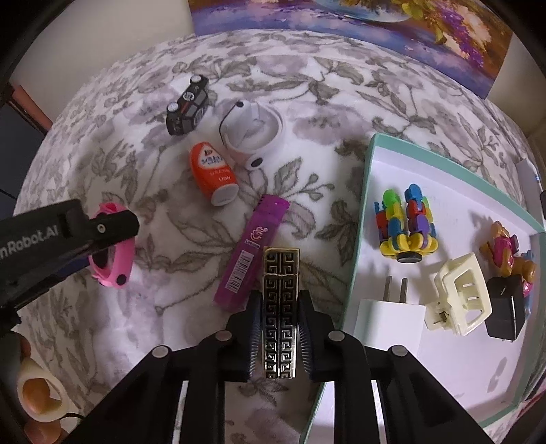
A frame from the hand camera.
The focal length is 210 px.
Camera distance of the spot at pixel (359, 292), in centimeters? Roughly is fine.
Approx. 13 centimeters.
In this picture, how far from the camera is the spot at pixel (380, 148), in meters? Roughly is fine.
Approx. 0.13 meters.
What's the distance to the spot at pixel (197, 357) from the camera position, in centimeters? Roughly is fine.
Approx. 6 centimeters.
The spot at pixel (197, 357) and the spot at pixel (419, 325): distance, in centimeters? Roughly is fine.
Approx. 12 centimeters.
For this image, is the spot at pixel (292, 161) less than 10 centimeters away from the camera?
No.
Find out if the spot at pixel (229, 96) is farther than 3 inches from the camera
Yes.
